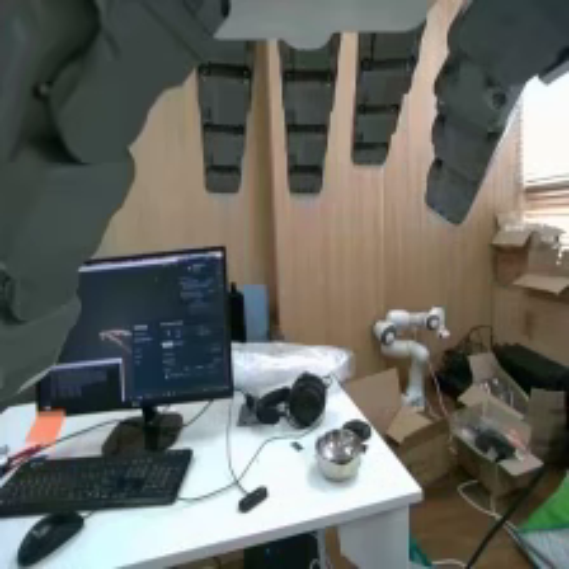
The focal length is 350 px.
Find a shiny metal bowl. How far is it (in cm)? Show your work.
Pixel: (341, 450)
Edges: (318, 454), (361, 454)
Size in pixels = 361 − 318 = 43 px
True size ≈ 9.7 cm
Distance = focal length × true size / size in pixels = 350 × 9.7 / 43 = 79.0 cm
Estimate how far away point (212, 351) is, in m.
0.976
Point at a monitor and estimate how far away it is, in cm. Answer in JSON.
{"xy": [151, 331], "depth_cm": 97.1}
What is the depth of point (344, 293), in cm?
262.4
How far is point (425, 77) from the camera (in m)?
2.742
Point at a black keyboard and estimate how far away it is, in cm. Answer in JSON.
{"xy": [153, 478], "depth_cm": 80.7}
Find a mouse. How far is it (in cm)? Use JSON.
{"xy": [54, 529], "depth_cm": 67.1}
